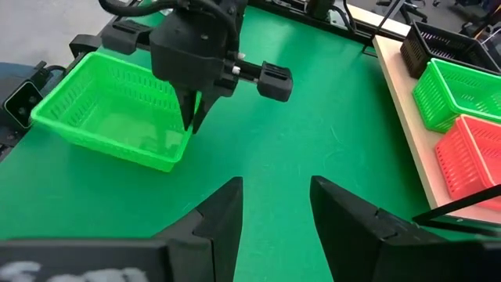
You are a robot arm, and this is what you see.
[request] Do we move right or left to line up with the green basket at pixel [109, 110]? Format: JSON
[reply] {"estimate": "left"}
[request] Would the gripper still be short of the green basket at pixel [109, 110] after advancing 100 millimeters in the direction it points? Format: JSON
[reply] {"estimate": true}
